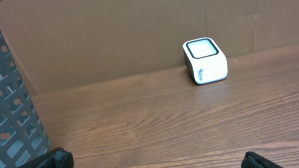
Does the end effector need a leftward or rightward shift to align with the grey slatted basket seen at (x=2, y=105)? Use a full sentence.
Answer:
With the gripper as reference, the grey slatted basket seen at (x=2, y=105) sits to the left.
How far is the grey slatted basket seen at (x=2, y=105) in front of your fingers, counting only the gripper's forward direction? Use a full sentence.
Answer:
Counting only the direction the gripper points, the grey slatted basket seen at (x=2, y=105) is ahead of the jaw tips by 0.132 m.
